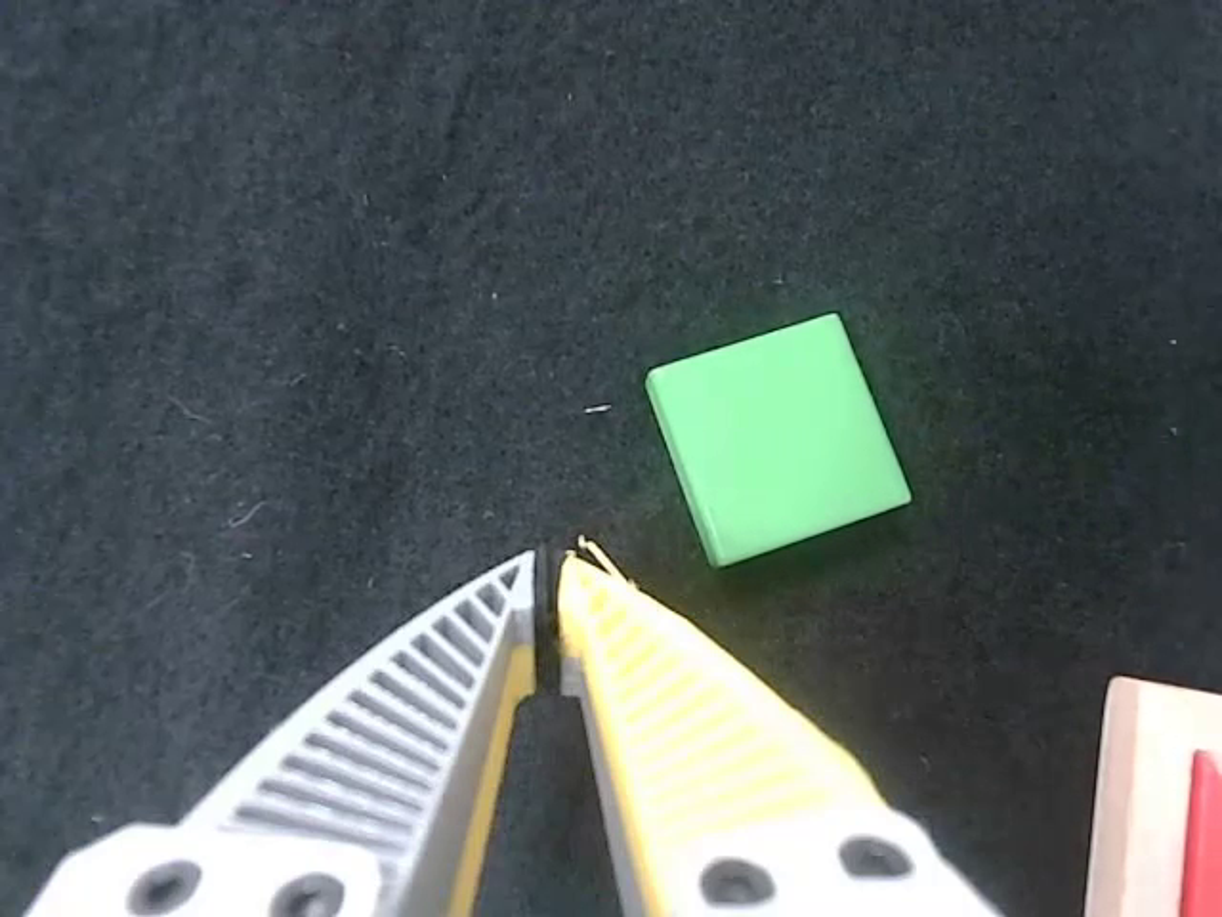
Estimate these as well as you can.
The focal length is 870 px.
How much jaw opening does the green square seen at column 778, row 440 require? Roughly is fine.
4 centimetres
